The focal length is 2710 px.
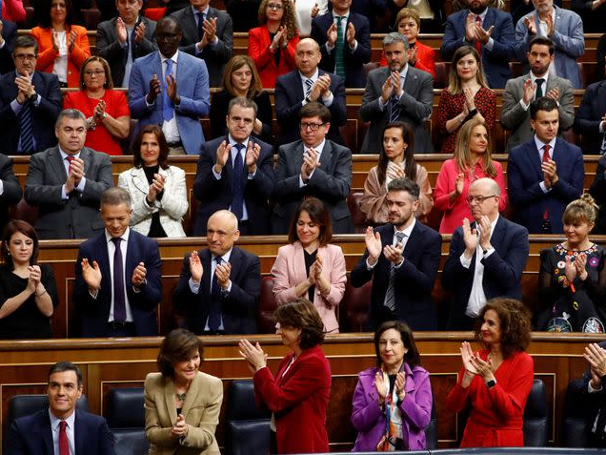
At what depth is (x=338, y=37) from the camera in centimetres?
1543

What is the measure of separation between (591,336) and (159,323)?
82.6 inches

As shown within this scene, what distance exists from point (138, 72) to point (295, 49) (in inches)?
36.5

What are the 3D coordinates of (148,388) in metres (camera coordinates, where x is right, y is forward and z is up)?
(-0.55, 9.57, -0.57)

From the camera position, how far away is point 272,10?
597 inches

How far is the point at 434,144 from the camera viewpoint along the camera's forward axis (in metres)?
14.6

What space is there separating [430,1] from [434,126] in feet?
10.5

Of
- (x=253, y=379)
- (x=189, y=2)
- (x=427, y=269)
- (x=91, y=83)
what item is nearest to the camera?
(x=253, y=379)

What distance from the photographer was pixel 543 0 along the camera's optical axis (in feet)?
51.7

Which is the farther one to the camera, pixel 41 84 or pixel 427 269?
pixel 41 84

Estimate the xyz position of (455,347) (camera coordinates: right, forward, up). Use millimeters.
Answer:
(604, 10685, -474)

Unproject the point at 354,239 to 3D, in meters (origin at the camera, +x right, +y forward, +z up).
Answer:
(0.23, 12.07, -0.06)

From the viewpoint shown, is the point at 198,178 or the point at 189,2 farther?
the point at 189,2

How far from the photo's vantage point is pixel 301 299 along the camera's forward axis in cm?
966

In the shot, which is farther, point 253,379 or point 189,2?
point 189,2

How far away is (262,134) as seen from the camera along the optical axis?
13.9 m

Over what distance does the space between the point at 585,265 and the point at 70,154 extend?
2.50 m

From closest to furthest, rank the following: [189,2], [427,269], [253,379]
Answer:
[253,379] → [427,269] → [189,2]

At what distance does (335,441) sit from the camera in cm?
1053

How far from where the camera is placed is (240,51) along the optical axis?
16.7 metres

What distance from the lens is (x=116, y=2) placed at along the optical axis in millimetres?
15906

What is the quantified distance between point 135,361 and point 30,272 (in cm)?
56

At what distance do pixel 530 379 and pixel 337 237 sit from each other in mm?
2353
